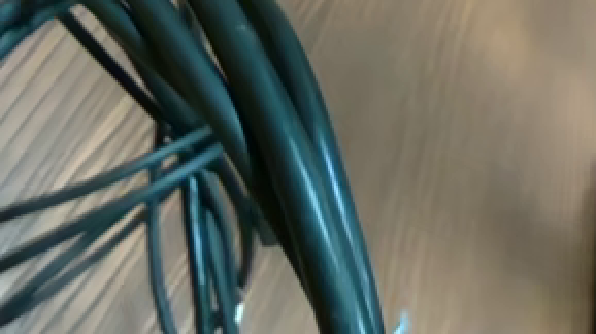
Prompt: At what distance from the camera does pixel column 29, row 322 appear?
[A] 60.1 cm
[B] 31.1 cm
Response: B

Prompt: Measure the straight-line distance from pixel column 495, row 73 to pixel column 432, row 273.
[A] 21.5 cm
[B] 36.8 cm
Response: A

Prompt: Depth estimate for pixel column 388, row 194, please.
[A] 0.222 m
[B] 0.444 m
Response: B

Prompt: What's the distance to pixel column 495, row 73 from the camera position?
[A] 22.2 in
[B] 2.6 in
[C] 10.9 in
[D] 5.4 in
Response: A

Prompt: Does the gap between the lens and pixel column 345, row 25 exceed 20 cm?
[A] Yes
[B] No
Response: A

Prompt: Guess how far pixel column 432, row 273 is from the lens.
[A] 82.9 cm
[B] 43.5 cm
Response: B

